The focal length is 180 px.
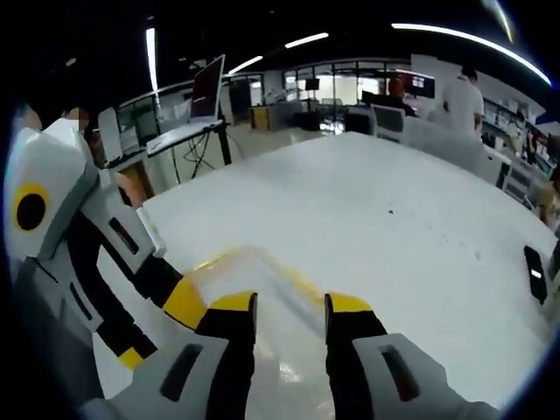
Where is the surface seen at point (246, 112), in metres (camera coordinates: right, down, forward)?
(-1.229, -2.997, 4.874)

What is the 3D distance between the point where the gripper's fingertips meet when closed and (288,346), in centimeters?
8.6

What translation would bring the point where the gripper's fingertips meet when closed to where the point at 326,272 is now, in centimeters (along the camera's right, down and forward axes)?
(4.0, 2.2, 10.1)

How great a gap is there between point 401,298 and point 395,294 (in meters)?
0.01

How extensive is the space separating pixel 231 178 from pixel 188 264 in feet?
0.98

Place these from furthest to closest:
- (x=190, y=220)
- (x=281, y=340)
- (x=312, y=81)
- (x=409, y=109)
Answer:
(x=312, y=81) → (x=409, y=109) → (x=190, y=220) → (x=281, y=340)

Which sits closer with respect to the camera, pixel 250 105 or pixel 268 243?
pixel 268 243

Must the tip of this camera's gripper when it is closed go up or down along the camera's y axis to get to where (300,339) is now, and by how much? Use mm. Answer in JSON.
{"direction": "down", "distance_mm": 76}

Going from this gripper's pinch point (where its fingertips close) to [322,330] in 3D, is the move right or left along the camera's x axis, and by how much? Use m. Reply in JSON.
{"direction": "right", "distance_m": 0.026}

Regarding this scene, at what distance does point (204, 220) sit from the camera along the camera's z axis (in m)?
0.34

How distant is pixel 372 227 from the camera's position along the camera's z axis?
291mm

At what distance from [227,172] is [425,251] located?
1.767 feet

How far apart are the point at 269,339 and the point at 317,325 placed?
0.05 metres

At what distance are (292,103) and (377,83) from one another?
8.085 ft

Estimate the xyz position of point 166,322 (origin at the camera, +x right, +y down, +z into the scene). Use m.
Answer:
(-0.154, 0.140, 0.169)

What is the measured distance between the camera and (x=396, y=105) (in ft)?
4.80

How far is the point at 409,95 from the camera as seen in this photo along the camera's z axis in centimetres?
201.3

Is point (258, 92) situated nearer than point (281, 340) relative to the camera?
No

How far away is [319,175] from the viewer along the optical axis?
466 mm

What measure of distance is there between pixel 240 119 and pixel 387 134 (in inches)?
173.95

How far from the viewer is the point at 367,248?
254 mm

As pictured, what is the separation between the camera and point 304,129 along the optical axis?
4.50 m

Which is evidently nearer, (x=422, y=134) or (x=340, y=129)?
(x=422, y=134)

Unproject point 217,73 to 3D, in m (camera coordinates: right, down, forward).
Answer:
(-0.233, -0.464, 0.455)

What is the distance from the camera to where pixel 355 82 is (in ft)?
12.97

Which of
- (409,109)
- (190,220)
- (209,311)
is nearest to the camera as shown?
(209,311)

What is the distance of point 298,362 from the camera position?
0.14 metres
